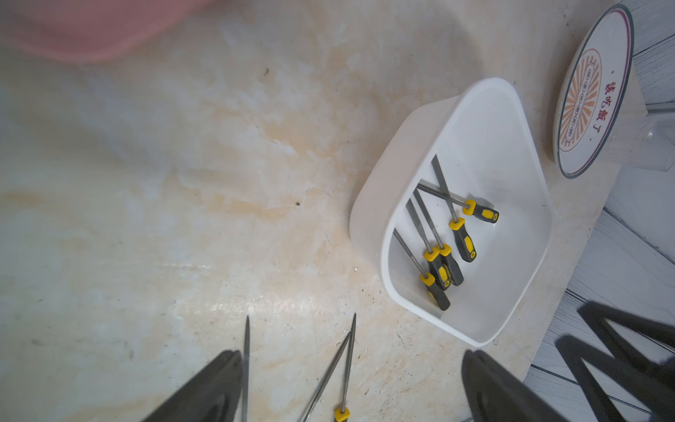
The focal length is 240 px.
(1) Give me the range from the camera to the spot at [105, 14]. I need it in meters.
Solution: 0.103 m.
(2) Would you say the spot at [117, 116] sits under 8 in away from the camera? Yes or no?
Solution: Yes.
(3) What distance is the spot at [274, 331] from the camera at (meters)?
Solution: 0.197 m.
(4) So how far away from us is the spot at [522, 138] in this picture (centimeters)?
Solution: 18.9 cm.
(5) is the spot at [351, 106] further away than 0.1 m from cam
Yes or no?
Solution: Yes.
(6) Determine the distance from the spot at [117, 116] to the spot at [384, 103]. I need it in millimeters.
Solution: 165 mm.
